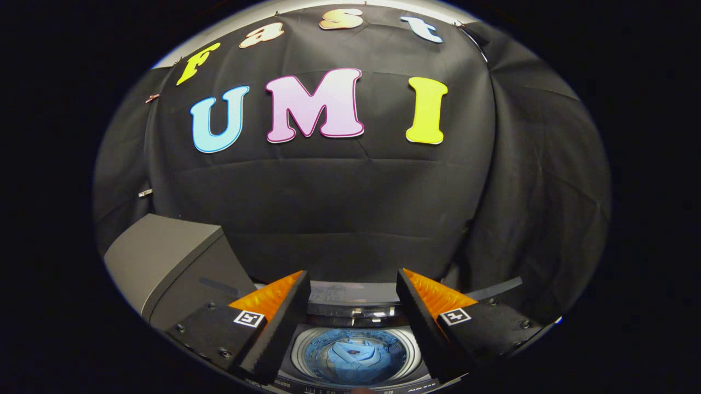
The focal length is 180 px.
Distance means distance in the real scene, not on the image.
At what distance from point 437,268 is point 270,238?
0.93 m

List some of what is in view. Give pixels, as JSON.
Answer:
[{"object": "blue clothes", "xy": [353, 354]}, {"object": "washing machine", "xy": [350, 306]}, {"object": "grey lid", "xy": [164, 263]}]

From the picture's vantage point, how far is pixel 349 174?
655 mm

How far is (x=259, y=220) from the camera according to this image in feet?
2.34

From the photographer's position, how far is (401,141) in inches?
24.11

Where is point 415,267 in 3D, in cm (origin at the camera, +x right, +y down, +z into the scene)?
(32.4, 42.2, 85.3)

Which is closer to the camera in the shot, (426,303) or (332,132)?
(426,303)

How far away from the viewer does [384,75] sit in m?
0.50

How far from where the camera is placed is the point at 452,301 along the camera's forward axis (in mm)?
80

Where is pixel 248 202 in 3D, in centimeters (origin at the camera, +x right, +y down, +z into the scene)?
(-47.1, 1.3, 67.8)

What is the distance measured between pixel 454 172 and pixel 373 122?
0.41m

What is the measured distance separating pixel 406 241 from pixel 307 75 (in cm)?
92.2

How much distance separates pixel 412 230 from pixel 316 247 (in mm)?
445

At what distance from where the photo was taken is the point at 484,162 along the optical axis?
0.65m

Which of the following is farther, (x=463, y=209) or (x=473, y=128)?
(x=463, y=209)

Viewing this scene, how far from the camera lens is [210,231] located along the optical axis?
210 millimetres

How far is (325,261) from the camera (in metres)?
0.81

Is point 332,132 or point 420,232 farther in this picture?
point 420,232
